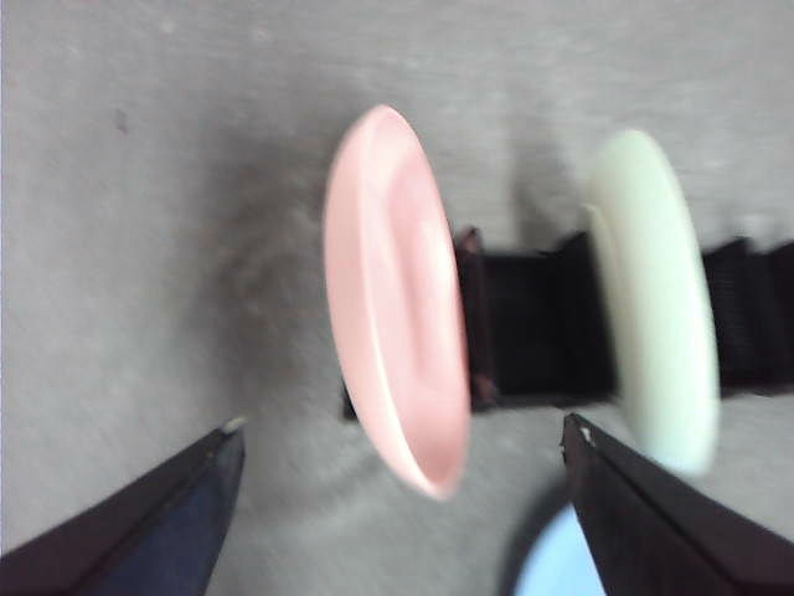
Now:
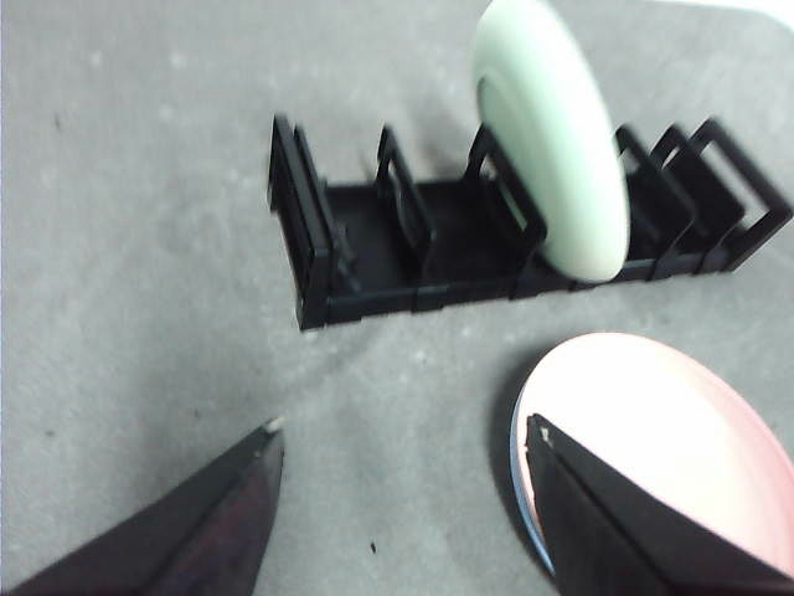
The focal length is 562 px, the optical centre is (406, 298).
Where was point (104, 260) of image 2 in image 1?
[159, 317]
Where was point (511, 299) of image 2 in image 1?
[559, 407]
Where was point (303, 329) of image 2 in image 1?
[344, 422]
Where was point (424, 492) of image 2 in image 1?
out of view
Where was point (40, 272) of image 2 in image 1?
[95, 327]
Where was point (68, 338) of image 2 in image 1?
[119, 410]
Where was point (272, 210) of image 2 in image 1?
hidden
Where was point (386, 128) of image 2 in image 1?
[474, 229]
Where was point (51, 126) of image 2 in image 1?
[114, 125]
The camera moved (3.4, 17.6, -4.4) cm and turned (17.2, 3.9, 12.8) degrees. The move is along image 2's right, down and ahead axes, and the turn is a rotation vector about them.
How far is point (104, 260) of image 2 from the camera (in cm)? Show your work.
Match in image 1: (159, 317)
Lens distortion: small
With the camera's turn undone = (159, 317) rotated by (-17.2, -3.9, -12.8) degrees = (123, 562)
Parallax in y = 562 − 260 = 302 px
Pixels from centre = 562 − 298 = 264 px
Depth = (focal length × move down − pixels from centre × move ahead) / parallax = (562 × 17.6 − 264 × (-4.4)) / 302 = (9891.2 − (-1161.6)) / 302 = 11052.8 / 302 = 36.6 cm
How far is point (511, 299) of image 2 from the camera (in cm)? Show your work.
Match in image 1: (559, 407)
Lens distortion: small
With the camera's turn undone = (559, 407) rotated by (-17.2, -3.9, -12.8) degrees = (574, 556)
Parallax in y = 556 − 299 = 257 px
Pixels from centre = 556 − 298 = 258 px
Depth = (focal length × move down − pixels from centre × move ahead) / parallax = (562 × 17.6 − 258 × (-4.4)) / 257 = (9891.2 − (-1135.2)) / 257 = 11026.4 / 257 = 42.9 cm
